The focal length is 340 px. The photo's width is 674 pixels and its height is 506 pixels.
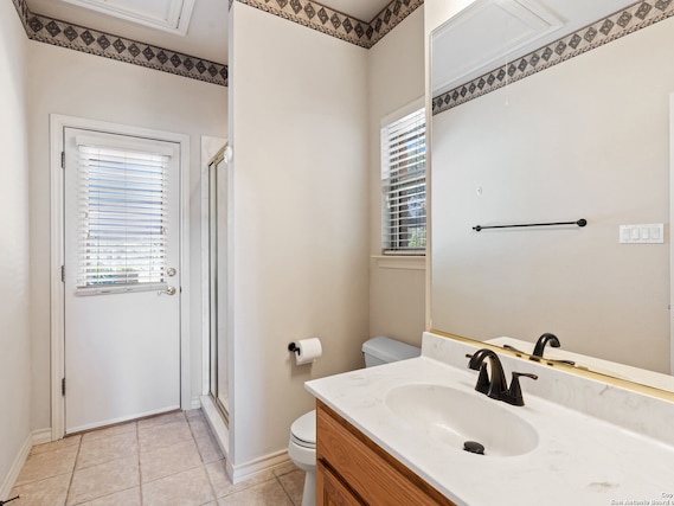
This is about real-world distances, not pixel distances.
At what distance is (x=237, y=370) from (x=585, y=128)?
1797 millimetres

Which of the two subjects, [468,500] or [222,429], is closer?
[468,500]

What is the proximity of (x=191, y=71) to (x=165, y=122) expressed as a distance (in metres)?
0.47

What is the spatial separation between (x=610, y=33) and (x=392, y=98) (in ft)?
4.20

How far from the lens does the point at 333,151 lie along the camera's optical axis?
7.00 ft

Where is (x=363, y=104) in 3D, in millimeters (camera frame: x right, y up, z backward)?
(170, 975, -2261)

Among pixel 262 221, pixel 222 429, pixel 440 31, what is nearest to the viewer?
pixel 440 31

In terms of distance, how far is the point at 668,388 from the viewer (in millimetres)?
811

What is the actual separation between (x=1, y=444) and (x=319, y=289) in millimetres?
1762

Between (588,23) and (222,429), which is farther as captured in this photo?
(222,429)

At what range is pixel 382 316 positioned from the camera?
219 cm

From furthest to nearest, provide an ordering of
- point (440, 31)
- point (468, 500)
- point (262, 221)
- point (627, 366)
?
point (262, 221)
point (440, 31)
point (627, 366)
point (468, 500)

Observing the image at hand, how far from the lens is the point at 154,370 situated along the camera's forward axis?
2564 millimetres

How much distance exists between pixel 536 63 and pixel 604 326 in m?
0.80

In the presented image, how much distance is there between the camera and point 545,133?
1.04 meters

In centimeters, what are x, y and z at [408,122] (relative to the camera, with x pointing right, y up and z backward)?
(40, 73, -194)

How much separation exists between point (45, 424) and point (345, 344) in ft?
6.70

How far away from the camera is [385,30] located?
214 cm

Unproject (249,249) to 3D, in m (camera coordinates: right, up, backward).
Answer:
(-0.48, 0.02, -1.86)

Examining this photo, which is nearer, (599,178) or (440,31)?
(599,178)

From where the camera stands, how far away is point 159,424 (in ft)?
8.01

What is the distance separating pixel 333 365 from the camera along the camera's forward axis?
2.17 metres

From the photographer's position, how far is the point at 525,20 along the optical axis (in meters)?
1.13
